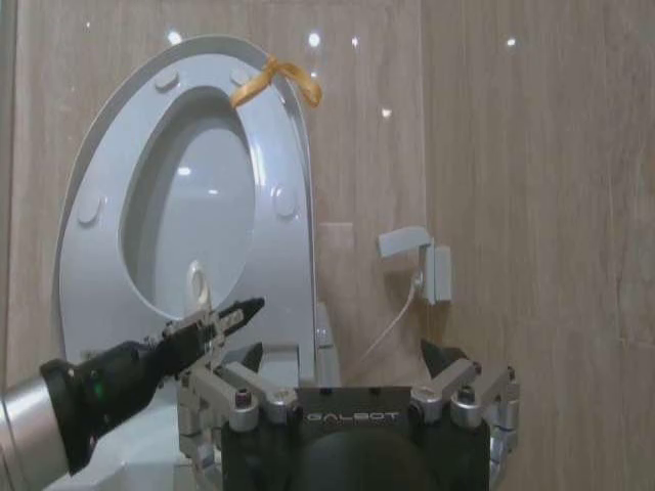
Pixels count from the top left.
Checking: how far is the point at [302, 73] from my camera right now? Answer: The depth at the point at [302, 73] is 56.7 cm.
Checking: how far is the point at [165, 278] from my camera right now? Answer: The depth at the point at [165, 278] is 53.4 cm.
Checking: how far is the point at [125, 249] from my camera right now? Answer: The depth at the point at [125, 249] is 50.7 cm.
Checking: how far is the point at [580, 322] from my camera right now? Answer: The depth at the point at [580, 322] is 33.2 cm.
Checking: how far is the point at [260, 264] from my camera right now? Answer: The depth at the point at [260, 264] is 46.7 cm.
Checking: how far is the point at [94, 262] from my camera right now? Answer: The depth at the point at [94, 262] is 47.2 cm.
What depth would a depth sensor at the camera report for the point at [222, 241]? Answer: From the lens, the point at [222, 241] is about 55.4 cm away.
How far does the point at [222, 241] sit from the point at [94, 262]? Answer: The point at [94, 262] and the point at [222, 241] are 18.0 cm apart.
